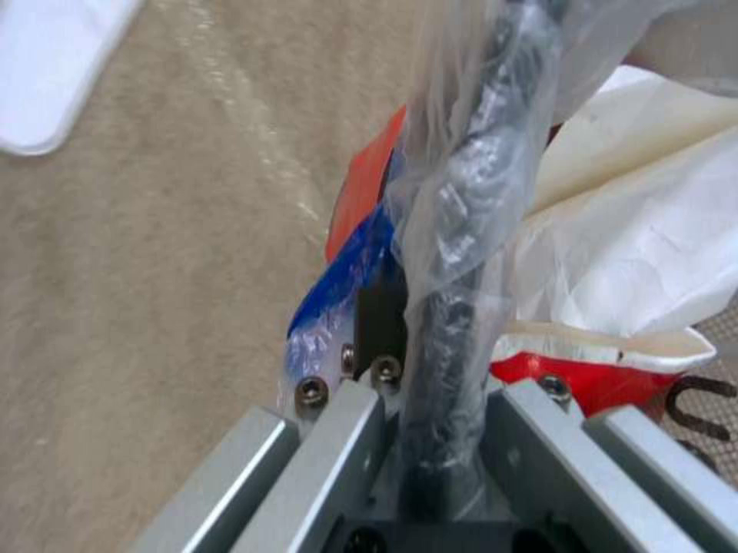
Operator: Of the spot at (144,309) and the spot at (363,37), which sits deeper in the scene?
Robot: the spot at (363,37)
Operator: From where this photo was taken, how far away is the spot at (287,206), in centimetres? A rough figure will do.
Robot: about 47 cm
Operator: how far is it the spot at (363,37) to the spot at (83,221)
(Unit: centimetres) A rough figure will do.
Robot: about 38 cm
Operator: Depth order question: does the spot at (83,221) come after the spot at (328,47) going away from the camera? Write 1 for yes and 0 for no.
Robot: 0
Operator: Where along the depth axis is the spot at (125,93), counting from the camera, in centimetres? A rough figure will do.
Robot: about 41 cm
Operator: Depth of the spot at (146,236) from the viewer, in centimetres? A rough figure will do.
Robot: about 40 cm
